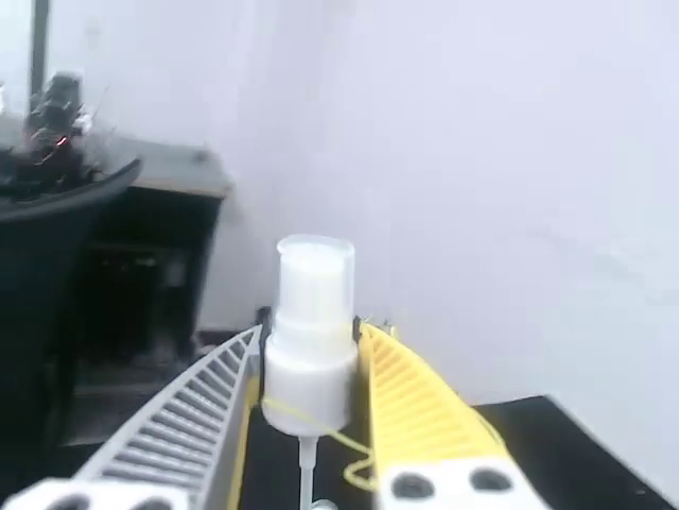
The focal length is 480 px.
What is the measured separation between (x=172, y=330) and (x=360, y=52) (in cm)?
148.2

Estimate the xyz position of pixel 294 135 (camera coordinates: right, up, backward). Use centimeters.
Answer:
(-11.6, 40.2, -172.3)

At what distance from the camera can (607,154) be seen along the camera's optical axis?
0.71m

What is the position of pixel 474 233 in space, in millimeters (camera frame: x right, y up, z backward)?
(289, 29, -946)

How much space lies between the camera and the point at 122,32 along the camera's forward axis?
193.6 cm

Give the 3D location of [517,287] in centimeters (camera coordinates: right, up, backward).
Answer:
(33.6, -6.9, -85.4)

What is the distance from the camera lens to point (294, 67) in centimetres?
172.9

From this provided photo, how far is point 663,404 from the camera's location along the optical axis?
2.079 ft

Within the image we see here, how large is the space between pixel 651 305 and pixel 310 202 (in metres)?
1.10

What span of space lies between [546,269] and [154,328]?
5.973 feet

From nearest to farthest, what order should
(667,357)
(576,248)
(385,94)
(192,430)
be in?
(192,430) → (667,357) → (576,248) → (385,94)

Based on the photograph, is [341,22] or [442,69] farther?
[341,22]

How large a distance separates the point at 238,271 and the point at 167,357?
518mm

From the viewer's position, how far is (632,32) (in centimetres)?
68.0

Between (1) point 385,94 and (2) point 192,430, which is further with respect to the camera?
(1) point 385,94

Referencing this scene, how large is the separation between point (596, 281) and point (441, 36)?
0.62 m

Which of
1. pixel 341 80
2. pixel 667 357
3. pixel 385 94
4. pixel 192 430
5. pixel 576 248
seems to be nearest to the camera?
pixel 192 430

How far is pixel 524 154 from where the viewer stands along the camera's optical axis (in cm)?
84.4

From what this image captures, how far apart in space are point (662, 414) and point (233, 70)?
1.85 m

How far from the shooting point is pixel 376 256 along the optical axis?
1.25 m

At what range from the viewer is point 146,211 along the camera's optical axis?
196.5 cm

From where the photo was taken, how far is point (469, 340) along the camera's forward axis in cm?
95.5

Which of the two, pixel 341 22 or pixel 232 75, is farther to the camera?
pixel 232 75
